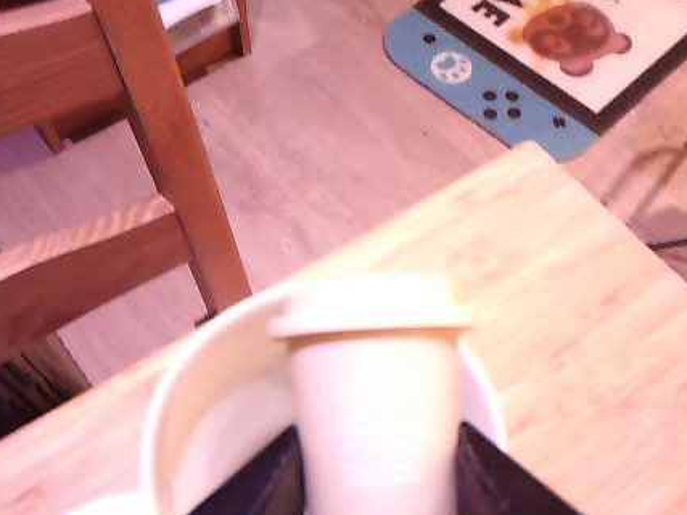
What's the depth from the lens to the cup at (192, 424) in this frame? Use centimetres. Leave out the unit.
17.6

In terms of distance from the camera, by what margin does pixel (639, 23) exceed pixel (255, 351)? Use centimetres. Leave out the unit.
123.5

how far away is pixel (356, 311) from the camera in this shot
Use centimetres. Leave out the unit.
10.4

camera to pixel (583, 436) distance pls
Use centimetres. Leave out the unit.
24.3

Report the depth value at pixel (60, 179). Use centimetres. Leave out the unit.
120.9

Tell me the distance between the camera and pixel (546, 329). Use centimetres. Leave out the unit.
26.5

